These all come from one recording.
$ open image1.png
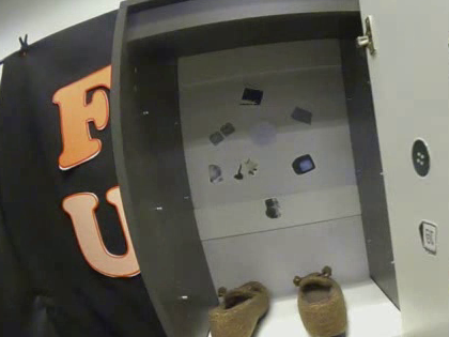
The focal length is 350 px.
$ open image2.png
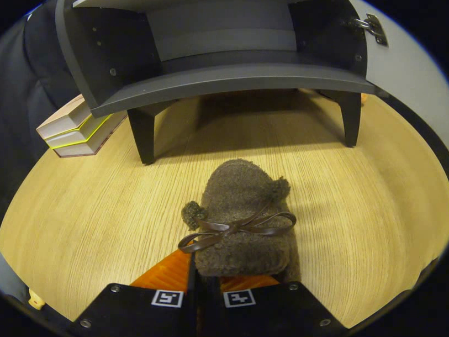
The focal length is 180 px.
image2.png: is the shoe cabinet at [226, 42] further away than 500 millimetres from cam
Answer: No
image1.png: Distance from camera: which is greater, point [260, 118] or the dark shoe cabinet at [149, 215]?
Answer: Point [260, 118]
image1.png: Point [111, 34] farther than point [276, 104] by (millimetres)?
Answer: 291 millimetres
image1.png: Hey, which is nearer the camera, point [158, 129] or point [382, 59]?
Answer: Point [382, 59]
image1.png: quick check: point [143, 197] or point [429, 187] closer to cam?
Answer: Point [429, 187]
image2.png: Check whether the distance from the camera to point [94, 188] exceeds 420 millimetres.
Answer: No
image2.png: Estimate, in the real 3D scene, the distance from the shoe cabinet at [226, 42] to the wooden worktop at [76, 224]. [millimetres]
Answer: 480 millimetres
